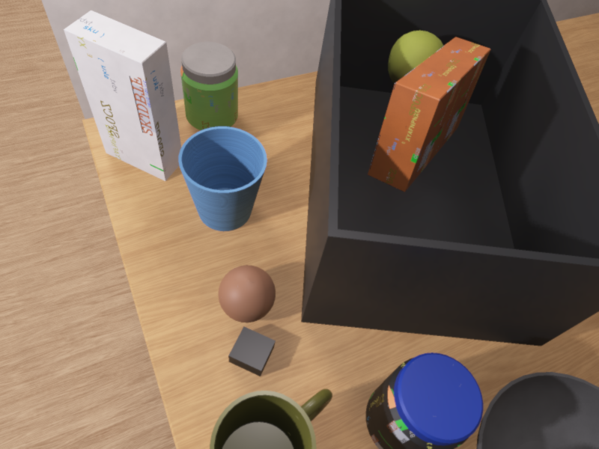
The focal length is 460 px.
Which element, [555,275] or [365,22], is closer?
[555,275]

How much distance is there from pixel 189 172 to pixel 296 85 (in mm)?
264

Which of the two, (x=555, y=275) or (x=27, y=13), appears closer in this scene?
(x=555, y=275)

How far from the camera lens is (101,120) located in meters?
0.521

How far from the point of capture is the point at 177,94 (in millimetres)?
1017

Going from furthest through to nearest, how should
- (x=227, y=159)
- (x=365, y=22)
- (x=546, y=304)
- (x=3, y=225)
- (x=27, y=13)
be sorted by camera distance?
(x=27, y=13) > (x=3, y=225) > (x=365, y=22) > (x=227, y=159) > (x=546, y=304)

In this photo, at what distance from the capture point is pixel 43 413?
105.8 cm

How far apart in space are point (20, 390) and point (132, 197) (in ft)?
2.680

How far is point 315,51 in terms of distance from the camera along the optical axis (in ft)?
3.557

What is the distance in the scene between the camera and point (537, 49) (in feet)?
1.840

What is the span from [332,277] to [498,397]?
182 mm

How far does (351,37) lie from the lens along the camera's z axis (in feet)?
2.035

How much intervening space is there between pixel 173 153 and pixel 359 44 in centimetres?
29.2

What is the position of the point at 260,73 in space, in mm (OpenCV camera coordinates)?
(-89, -348, 1069)

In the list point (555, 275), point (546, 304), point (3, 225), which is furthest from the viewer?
point (3, 225)

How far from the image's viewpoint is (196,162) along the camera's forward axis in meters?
0.507

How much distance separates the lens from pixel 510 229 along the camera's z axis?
576 mm

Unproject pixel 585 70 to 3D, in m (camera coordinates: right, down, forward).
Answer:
(0.486, -0.261, 0.788)

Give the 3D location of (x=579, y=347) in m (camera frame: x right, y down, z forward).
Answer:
(0.303, 0.133, 0.502)

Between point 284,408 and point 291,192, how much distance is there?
28.3 cm

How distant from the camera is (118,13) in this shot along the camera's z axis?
82.0 centimetres

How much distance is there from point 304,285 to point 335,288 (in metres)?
0.085

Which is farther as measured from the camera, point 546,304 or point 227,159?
point 227,159
